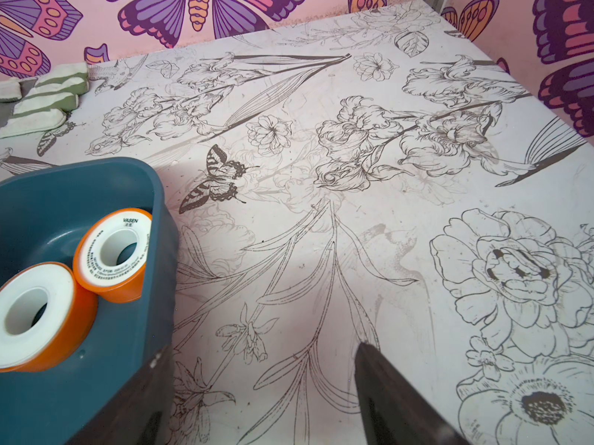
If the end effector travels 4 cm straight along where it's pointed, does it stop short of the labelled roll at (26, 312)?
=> Yes.
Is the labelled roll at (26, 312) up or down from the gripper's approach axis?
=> down
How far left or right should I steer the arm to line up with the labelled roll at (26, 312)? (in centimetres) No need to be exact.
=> 19 to the left
